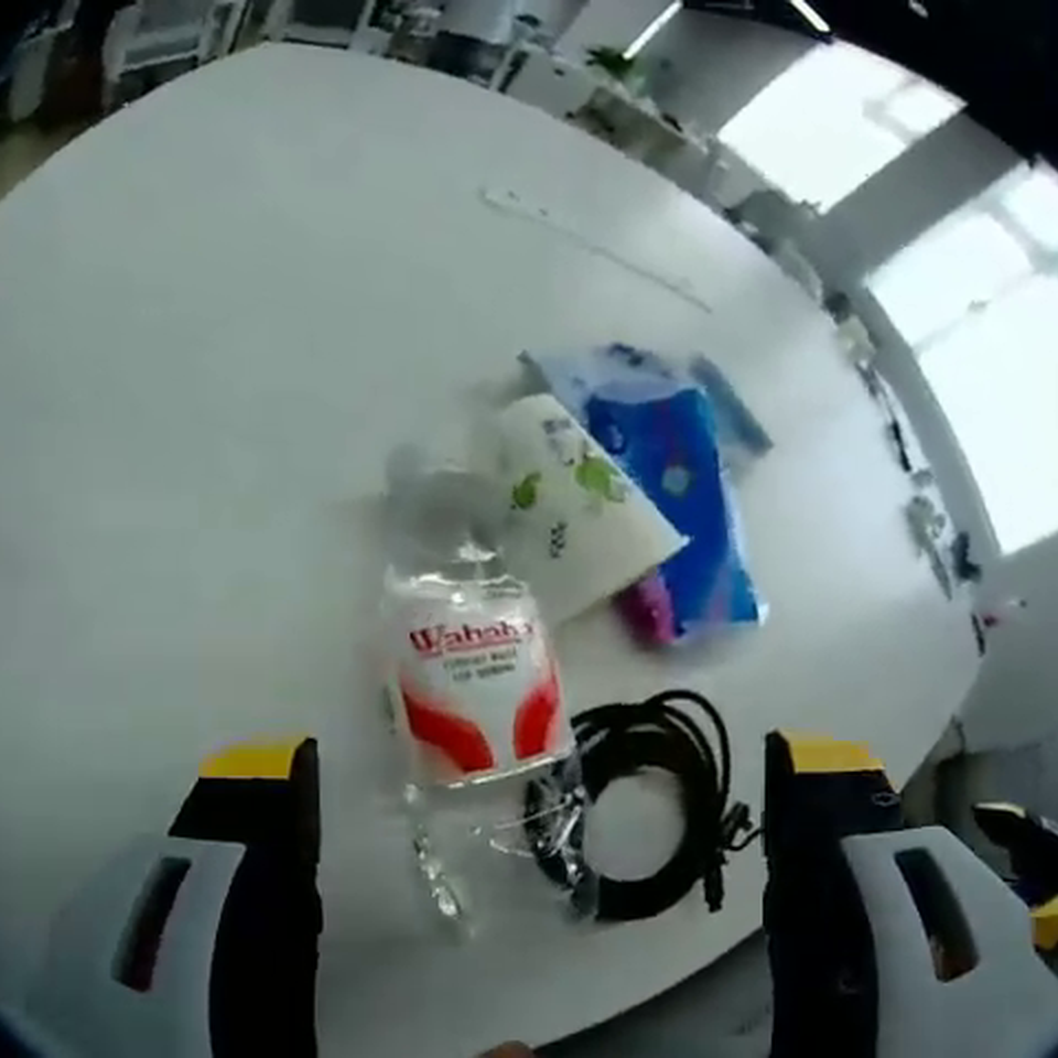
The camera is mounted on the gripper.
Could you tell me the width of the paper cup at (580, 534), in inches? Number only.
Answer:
2.0
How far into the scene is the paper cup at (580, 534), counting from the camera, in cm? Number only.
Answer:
15.9
